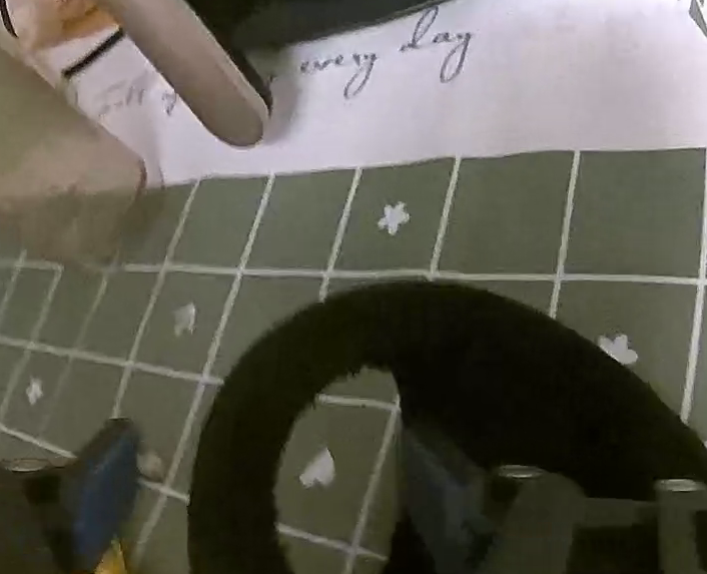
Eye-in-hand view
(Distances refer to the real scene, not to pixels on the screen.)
Query: How far is it from point (519, 43) over to point (189, 207)?
Result: Around 174 mm.
Query: How far is it from point (0, 273) over to point (121, 376)?
Result: Around 168 mm.
Query: How far is it from point (271, 139) over to point (631, 76)?
Result: Around 169 mm.
Query: I'd like the distance from the camera to point (631, 76).
Result: The depth is 252 mm.
